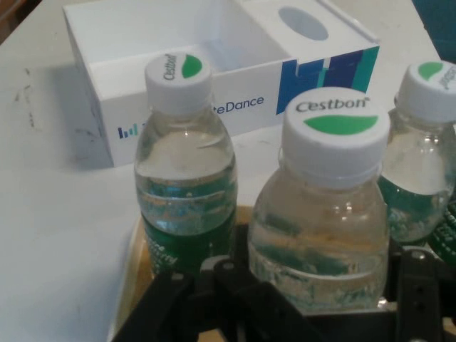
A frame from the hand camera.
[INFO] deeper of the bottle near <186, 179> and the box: the box
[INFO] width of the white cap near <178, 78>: 3.0 cm
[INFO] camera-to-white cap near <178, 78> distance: 19.9 cm
